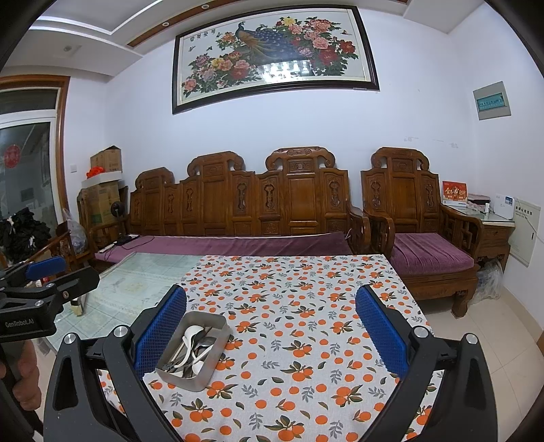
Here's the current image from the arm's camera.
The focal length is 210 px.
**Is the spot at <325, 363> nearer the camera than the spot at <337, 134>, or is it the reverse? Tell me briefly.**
The closer one is the spot at <325, 363>.

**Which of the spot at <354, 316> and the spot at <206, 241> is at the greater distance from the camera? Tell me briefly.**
The spot at <206, 241> sits farther back.

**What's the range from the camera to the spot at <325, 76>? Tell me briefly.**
About 128 centimetres from the camera.

